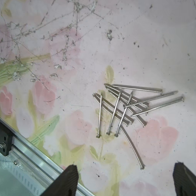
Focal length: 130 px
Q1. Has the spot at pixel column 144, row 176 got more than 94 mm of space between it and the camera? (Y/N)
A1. Y

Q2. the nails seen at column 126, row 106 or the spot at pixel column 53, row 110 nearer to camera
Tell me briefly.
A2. The nails seen at column 126, row 106 sits closer.

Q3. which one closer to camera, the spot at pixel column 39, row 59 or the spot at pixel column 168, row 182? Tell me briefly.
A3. The closer one is the spot at pixel column 168, row 182.

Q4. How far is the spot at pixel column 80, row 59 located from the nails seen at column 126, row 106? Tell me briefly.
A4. Just about 102 mm.

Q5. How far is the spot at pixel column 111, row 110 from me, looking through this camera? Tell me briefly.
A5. 205 mm, roughly.

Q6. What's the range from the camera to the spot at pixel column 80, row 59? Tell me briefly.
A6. Roughly 217 mm from the viewpoint.

